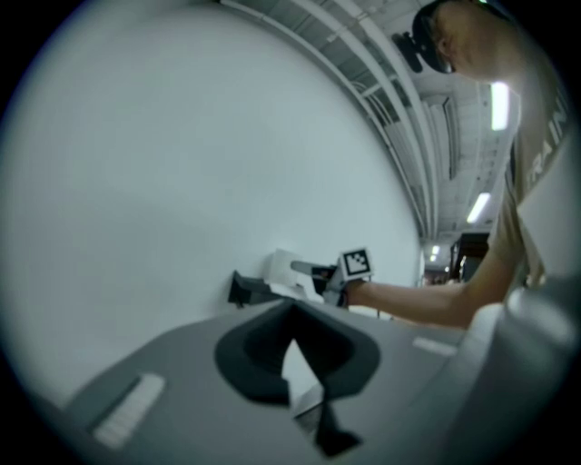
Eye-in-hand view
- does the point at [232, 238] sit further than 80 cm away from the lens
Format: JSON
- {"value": false}
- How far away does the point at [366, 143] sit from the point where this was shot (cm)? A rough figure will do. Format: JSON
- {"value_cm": 89}
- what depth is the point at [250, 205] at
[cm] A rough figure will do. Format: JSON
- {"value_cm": 38}
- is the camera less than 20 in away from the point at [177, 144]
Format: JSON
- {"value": true}
